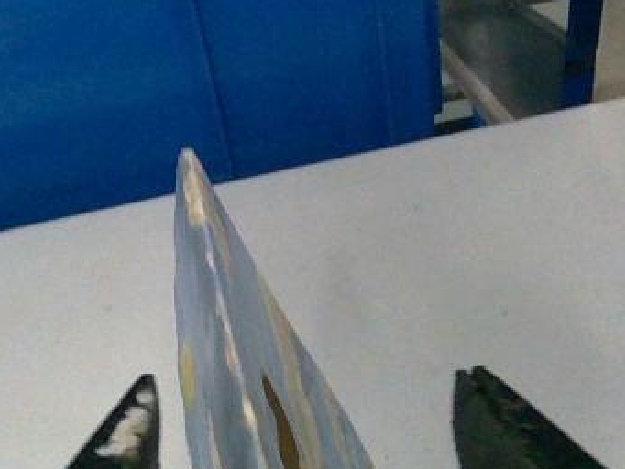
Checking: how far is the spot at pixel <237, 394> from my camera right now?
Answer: About 9.6 centimeters.
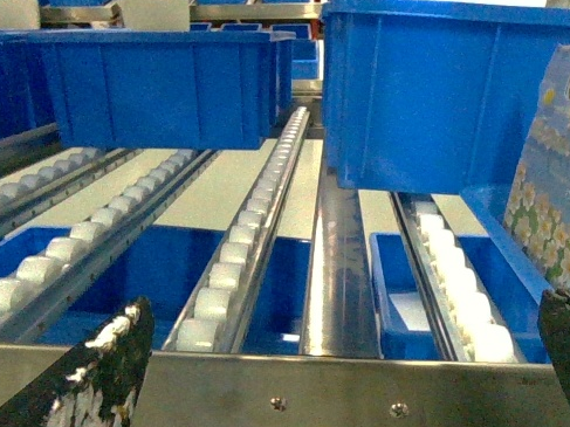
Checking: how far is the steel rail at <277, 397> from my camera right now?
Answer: About 22.5 centimeters.
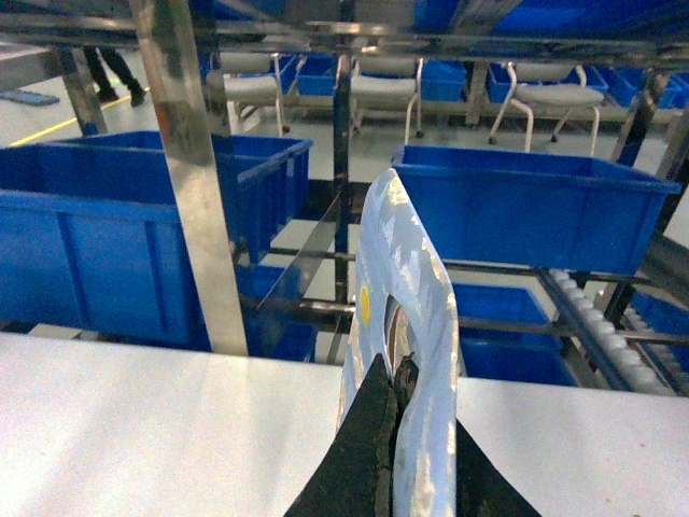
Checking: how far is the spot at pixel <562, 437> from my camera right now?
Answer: About 35.2 centimeters.
